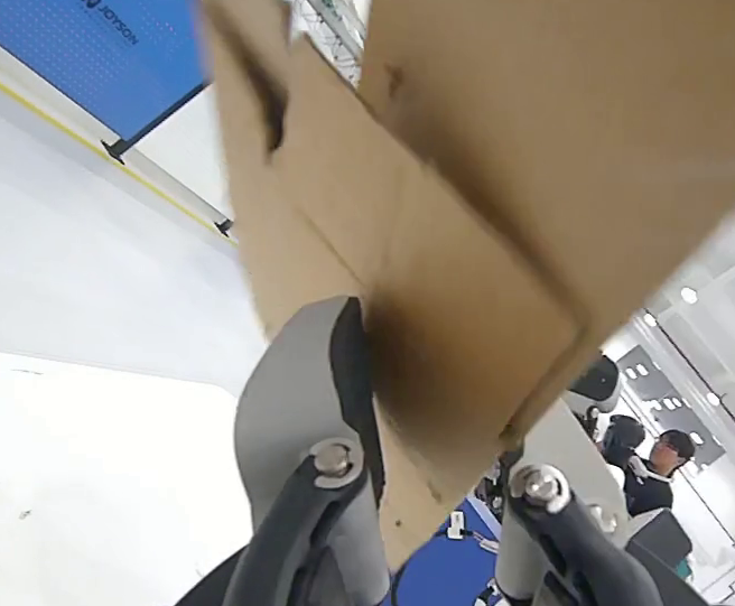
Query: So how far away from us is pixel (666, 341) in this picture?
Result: Close to 610.0 cm.
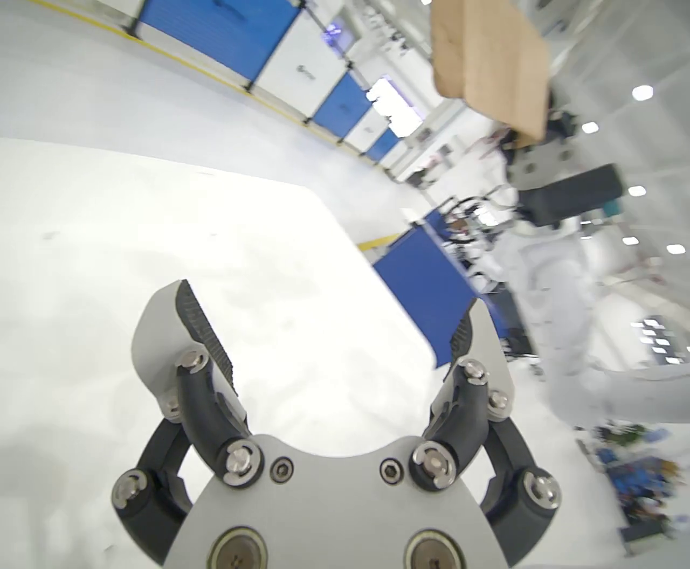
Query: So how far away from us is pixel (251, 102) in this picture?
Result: Close to 299.5 cm.
